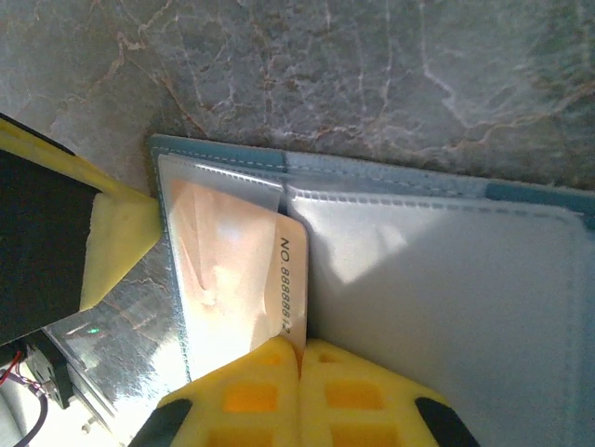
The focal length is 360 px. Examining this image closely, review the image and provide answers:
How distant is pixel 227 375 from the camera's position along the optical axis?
0.07 metres

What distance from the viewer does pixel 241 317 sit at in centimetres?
10.5

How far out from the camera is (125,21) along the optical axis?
10.8cm

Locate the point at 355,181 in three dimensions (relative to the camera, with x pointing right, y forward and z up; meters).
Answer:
(0.011, 0.076, 0.008)

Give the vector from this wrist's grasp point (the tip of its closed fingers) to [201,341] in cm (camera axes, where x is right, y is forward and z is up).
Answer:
(-3.6, 3.5, -0.7)

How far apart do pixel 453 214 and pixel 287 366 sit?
4.5 cm

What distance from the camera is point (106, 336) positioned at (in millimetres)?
216

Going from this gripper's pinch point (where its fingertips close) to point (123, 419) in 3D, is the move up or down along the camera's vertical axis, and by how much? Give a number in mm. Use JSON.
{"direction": "down", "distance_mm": 104}

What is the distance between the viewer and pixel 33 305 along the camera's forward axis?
3.59 inches

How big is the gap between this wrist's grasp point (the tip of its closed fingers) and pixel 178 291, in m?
0.06

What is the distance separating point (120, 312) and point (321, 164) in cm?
15.7

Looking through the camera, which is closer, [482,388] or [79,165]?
[482,388]

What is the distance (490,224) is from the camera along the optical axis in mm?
61

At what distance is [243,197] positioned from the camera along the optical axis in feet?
0.30

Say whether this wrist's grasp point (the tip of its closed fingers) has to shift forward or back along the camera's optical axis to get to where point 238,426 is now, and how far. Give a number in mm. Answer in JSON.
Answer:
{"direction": "back", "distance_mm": 35}

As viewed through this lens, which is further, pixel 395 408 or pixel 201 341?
pixel 201 341

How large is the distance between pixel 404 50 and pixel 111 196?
0.262 feet

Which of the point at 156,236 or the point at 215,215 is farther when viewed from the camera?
the point at 156,236

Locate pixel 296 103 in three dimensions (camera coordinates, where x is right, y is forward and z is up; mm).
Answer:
(-1, 81, 26)

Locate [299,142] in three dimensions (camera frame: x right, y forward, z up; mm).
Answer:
(0, 84, 18)

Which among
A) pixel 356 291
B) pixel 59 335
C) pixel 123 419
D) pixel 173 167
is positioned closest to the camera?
pixel 356 291

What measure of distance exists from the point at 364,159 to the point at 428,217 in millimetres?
18

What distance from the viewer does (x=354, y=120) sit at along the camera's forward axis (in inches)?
2.90

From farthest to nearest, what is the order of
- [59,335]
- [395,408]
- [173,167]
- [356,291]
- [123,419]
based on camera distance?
[59,335]
[123,419]
[173,167]
[356,291]
[395,408]

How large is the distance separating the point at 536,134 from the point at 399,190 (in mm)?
24

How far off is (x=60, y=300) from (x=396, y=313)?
8.7cm

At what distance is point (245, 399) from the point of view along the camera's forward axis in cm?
7.1
